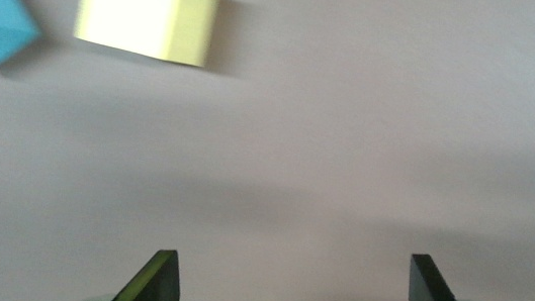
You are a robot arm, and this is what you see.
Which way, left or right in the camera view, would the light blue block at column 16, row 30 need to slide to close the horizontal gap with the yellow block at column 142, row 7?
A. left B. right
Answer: B
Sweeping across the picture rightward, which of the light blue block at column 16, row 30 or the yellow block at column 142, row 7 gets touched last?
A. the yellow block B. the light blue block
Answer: A
